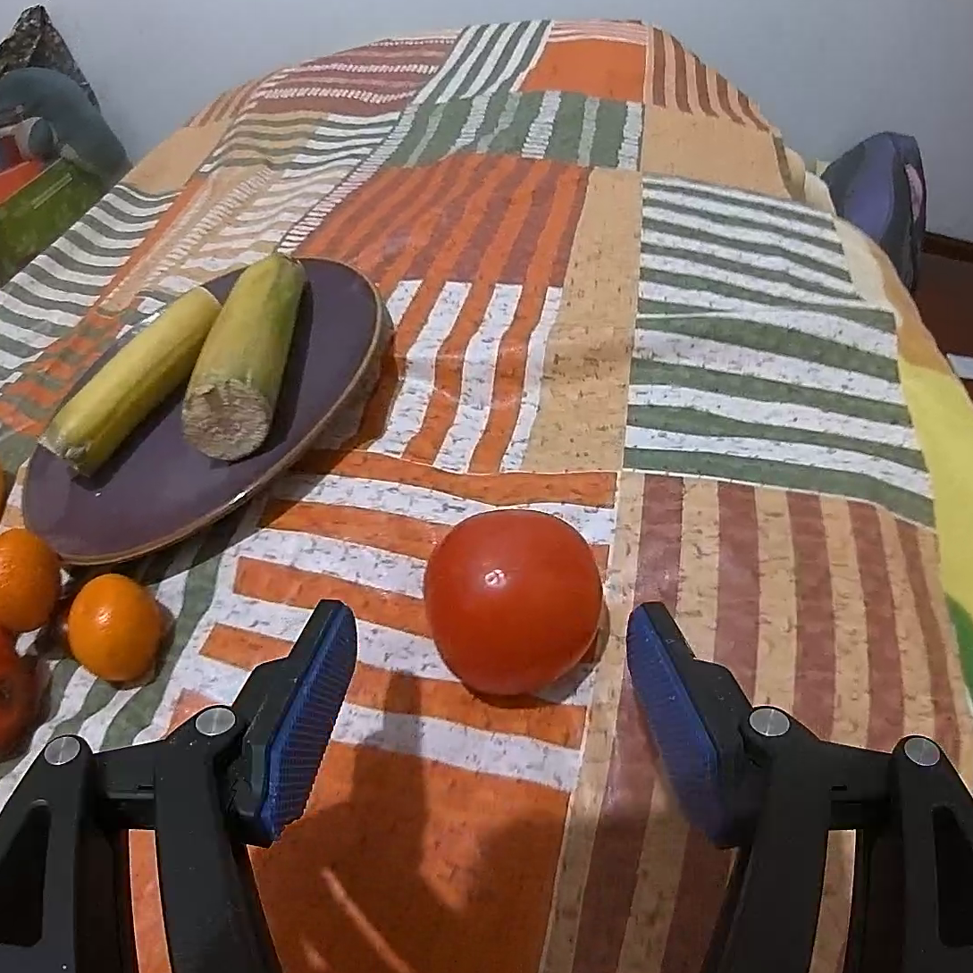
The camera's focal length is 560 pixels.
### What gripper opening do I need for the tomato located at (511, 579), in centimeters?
4.2 cm.

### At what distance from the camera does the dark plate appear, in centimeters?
19.5 cm.

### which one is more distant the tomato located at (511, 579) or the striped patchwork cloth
The striped patchwork cloth.

